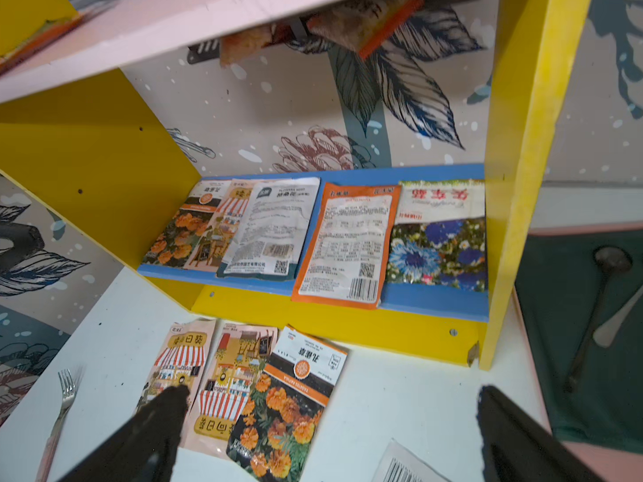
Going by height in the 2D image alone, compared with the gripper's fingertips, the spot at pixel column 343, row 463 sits lower.
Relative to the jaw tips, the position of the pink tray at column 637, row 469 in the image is lower.
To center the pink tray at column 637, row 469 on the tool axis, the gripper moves 11.5 in right and 9.0 in down.
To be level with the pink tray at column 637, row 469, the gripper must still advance 3.9 in.
